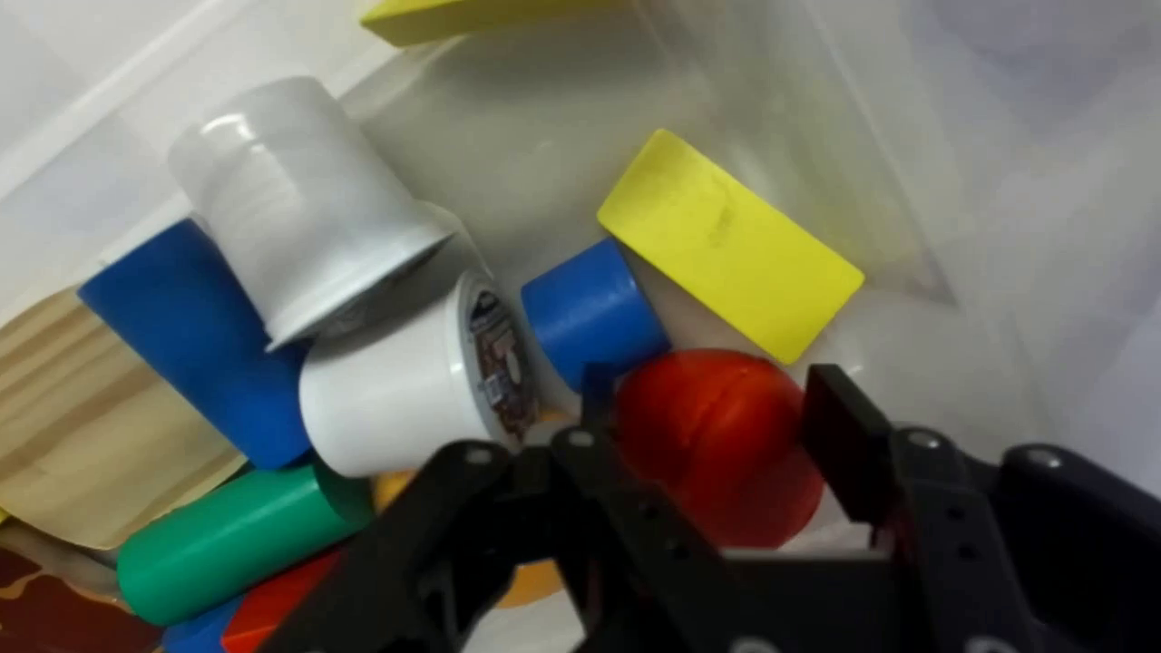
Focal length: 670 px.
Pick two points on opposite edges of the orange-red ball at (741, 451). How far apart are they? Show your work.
True size ≈ 6.0 cm
Opposite edges: (647, 364), (812, 517)
Apparent size = √((812 - 647)² + (517 - 364)²) = 225 px
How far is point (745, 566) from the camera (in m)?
0.093
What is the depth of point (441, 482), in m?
0.110
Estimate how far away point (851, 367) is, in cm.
20.4
